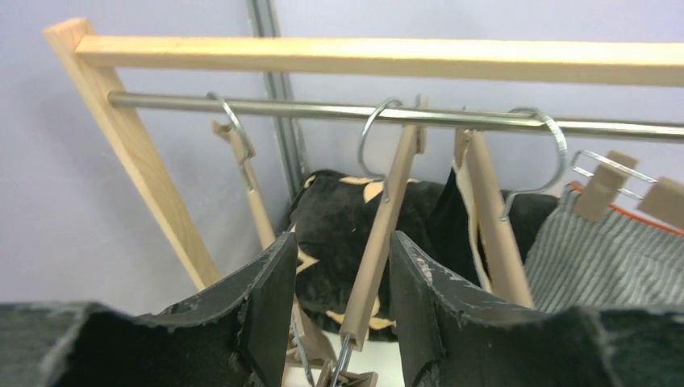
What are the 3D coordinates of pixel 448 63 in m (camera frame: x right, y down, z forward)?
(0.049, -0.063, 0.167)

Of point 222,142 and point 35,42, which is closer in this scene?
point 35,42

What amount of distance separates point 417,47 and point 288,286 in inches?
5.07

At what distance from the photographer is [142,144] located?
0.26 metres

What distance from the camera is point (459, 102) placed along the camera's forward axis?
0.61m

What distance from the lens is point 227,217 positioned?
1.830 feet

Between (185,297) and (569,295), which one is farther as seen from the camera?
(185,297)

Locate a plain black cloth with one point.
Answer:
(449,213)

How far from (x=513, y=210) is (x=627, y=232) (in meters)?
0.35

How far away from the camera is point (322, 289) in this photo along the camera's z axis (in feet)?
1.98

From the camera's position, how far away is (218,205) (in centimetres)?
53.1

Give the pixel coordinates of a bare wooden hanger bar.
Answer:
[379, 243]

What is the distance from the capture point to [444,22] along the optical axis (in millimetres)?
525

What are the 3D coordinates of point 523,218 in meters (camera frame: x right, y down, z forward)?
(0.305, 0.041, 0.599)

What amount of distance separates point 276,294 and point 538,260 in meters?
0.33

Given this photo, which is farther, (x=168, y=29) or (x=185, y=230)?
(x=168, y=29)

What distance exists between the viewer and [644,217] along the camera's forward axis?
270 millimetres

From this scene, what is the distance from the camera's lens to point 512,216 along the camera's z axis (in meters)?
0.60

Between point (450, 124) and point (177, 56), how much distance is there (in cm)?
15.7
